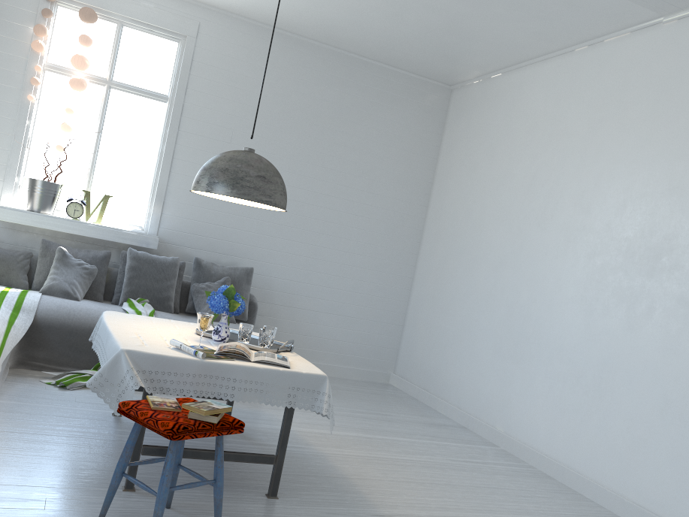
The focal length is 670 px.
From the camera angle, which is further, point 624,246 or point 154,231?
point 154,231

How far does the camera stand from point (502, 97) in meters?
7.03

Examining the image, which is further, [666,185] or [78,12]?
[78,12]

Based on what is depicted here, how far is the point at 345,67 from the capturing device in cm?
760

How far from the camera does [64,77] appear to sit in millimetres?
6625

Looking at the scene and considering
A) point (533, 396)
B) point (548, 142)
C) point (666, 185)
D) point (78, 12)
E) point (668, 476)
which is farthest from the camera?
point (78, 12)

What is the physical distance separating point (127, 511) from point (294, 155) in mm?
4938

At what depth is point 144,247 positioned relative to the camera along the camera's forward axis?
6.95 m

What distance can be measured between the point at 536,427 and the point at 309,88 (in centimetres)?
432

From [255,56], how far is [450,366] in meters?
3.91

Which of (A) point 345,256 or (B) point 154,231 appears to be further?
(A) point 345,256

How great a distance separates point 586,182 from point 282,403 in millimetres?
3401

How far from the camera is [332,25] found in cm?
681

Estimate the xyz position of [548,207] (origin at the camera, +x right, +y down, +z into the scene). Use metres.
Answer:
(1.84, -0.46, 5.98)

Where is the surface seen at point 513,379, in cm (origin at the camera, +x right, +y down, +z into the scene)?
(152, 109, 597)

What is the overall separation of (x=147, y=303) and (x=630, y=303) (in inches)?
164

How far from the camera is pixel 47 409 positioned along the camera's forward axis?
442 centimetres

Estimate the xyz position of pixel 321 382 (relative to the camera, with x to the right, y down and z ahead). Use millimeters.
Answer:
(-129, 690, 3686)

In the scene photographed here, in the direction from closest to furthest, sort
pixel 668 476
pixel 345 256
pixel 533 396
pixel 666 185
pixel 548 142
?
pixel 668 476 < pixel 666 185 < pixel 533 396 < pixel 548 142 < pixel 345 256

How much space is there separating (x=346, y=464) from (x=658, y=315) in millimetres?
2415

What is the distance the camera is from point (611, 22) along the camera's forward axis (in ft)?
17.7

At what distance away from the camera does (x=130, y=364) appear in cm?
327

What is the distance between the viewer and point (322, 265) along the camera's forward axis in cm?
767
